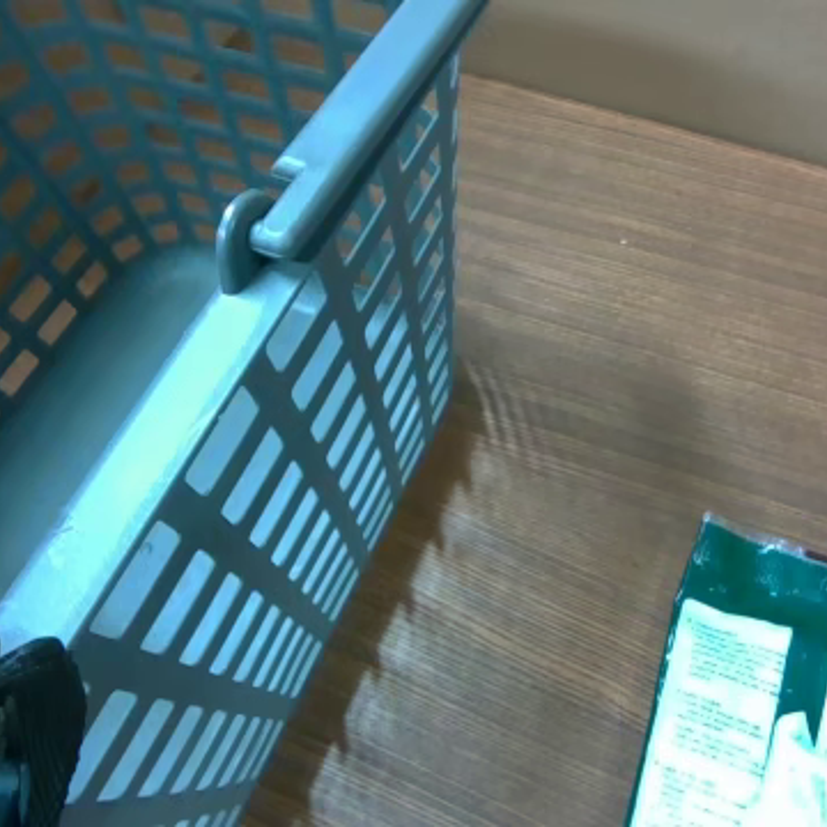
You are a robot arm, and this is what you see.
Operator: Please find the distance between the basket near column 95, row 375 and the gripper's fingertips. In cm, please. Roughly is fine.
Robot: Straight-line range from the fingertips to the basket near column 95, row 375: 41 centimetres.
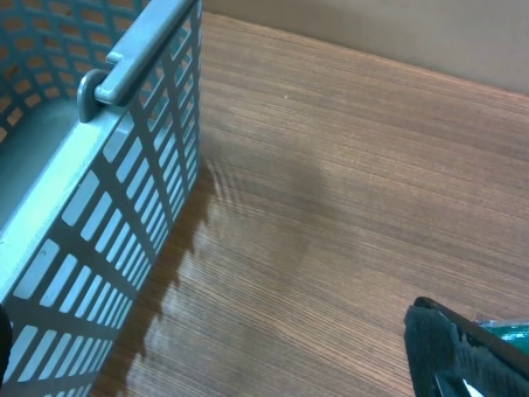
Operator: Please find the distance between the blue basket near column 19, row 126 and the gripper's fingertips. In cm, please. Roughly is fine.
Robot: Straight-line range from the fingertips to the blue basket near column 19, row 126: 44 centimetres.
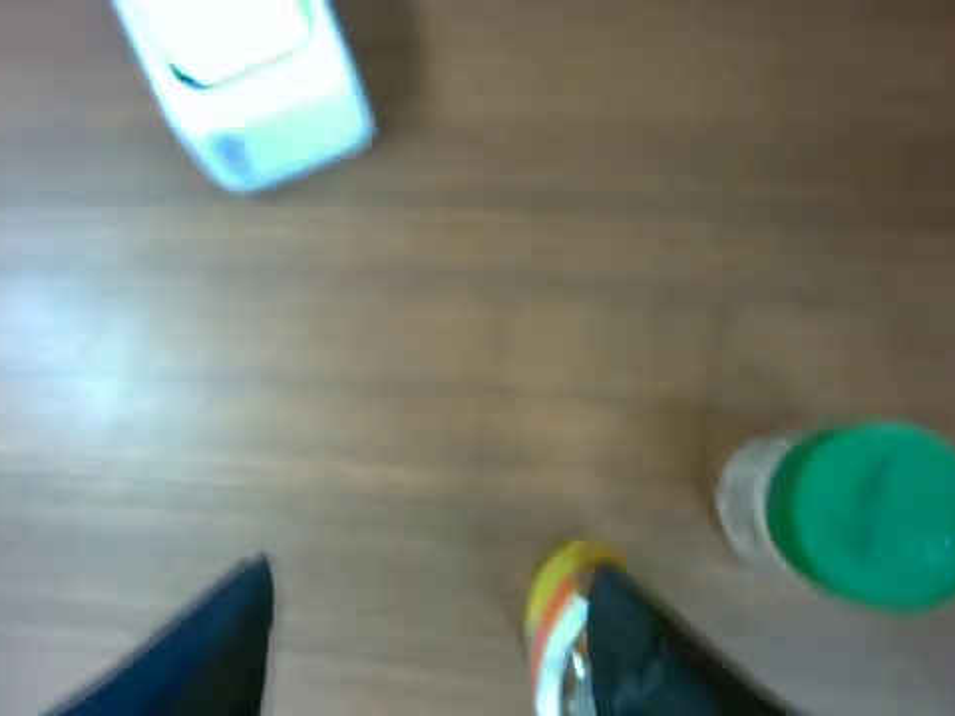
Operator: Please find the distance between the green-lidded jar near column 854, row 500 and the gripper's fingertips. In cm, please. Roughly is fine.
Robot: Straight-line range from the fingertips to the green-lidded jar near column 854, row 500: 20 centimetres.
